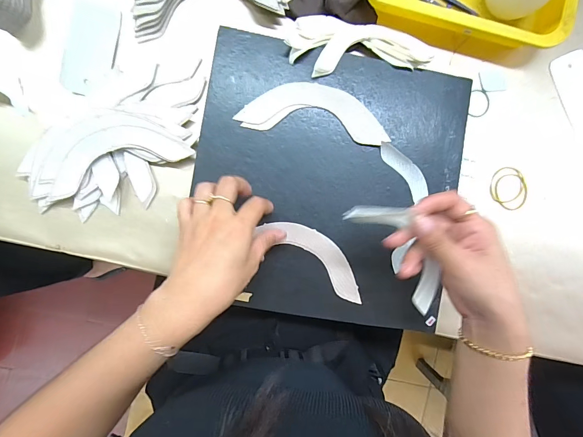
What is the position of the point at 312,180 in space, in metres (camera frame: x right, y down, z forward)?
(0.025, -0.044, 0.376)

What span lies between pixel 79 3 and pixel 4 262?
1.938 feet

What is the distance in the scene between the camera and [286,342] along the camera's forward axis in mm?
406

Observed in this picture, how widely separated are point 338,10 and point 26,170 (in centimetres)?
39.3

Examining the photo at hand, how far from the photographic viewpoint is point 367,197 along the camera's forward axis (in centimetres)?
37.9

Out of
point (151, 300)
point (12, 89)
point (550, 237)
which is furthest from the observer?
point (550, 237)

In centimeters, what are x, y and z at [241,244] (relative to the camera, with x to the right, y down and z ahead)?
(-4.3, 2.2, 28.4)

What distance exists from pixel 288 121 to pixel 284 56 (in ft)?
0.238

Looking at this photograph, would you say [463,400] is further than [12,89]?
No

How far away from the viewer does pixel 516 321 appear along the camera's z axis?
10.72 inches

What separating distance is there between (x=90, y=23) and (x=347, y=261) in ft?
1.312

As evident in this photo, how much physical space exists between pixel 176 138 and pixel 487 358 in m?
0.378

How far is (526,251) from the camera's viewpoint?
0.416 metres

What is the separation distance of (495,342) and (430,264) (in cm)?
8.2

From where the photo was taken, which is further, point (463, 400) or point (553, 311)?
point (553, 311)

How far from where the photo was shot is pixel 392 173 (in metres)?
0.381

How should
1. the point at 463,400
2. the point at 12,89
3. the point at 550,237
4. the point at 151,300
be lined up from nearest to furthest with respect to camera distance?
the point at 151,300
the point at 463,400
the point at 12,89
the point at 550,237

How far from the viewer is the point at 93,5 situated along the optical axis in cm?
37.3

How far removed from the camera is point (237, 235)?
0.931 ft

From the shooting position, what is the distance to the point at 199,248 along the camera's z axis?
11.17 inches

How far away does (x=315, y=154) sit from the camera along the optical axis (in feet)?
1.234

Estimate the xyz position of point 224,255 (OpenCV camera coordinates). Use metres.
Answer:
(-0.056, 0.031, 0.274)
